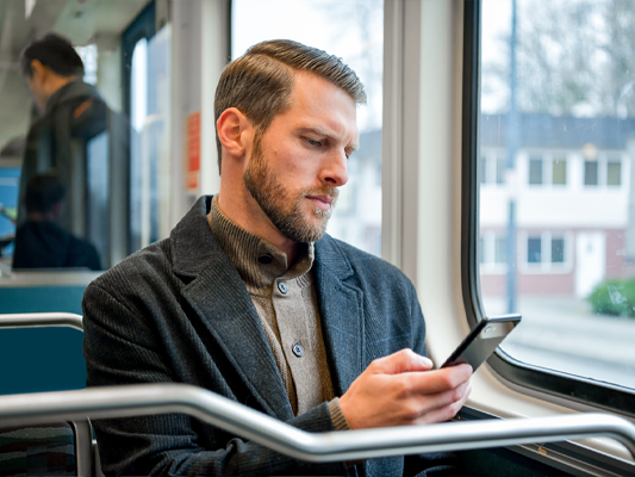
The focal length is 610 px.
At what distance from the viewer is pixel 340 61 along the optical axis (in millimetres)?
1503

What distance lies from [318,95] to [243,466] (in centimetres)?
84

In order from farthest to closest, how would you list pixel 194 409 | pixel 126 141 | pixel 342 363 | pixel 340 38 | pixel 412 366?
pixel 126 141 → pixel 340 38 → pixel 342 363 → pixel 412 366 → pixel 194 409

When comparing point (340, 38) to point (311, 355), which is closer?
point (311, 355)

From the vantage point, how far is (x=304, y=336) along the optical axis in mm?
1404

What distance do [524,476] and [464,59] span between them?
51.9 inches

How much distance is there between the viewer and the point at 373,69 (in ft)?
7.62

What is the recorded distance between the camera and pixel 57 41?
2.98 metres

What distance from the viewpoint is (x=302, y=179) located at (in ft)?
4.69

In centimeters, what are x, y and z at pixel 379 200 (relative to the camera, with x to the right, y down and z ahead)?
(24, -14, 231)

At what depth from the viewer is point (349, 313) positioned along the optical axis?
1.48 meters

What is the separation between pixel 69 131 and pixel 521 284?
7.45ft

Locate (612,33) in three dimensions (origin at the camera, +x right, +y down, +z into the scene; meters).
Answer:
(0.75, -0.52, 1.52)

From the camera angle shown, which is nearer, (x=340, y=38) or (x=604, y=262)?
(x=604, y=262)

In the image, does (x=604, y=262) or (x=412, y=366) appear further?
(x=604, y=262)

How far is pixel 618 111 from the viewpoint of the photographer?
59.8 inches

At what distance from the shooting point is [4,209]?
9.40ft

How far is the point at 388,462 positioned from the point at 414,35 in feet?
4.53

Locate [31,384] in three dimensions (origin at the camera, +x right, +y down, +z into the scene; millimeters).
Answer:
(-1329, 679, 2870)

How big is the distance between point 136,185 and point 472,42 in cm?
199

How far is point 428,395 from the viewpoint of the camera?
102 centimetres

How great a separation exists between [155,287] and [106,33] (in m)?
2.22

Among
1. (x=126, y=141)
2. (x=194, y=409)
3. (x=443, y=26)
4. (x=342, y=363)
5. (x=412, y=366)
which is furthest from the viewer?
(x=126, y=141)
